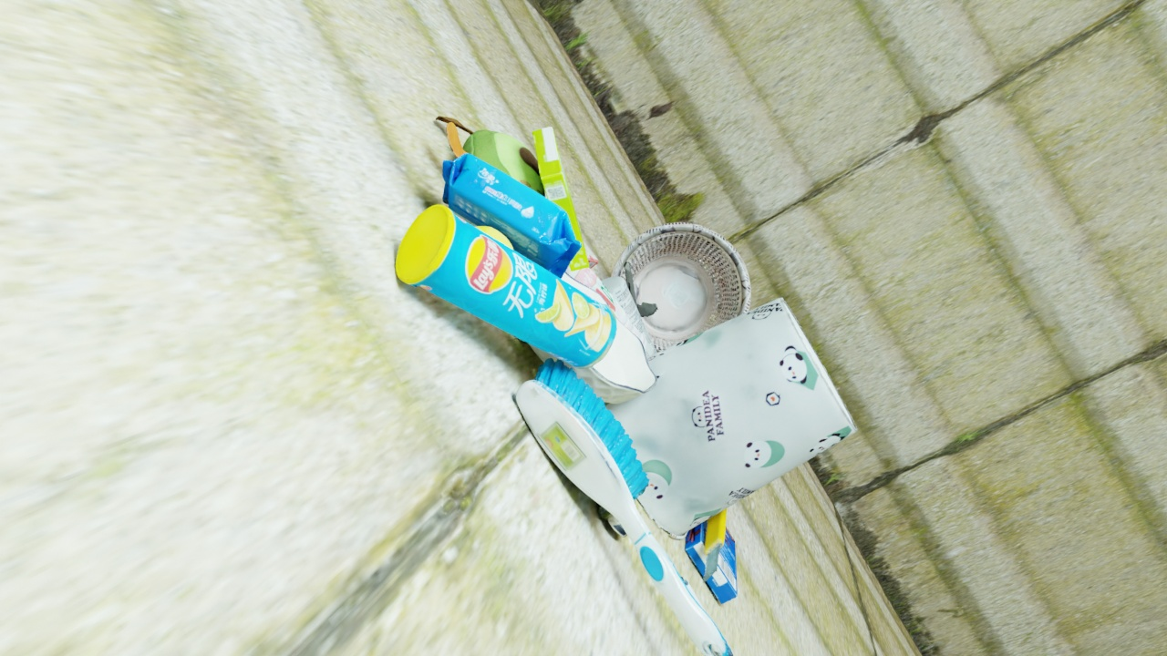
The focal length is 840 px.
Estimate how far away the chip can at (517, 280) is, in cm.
75.2
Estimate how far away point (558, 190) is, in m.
0.962
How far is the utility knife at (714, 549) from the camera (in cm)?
102.3
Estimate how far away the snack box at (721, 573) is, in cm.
109.8
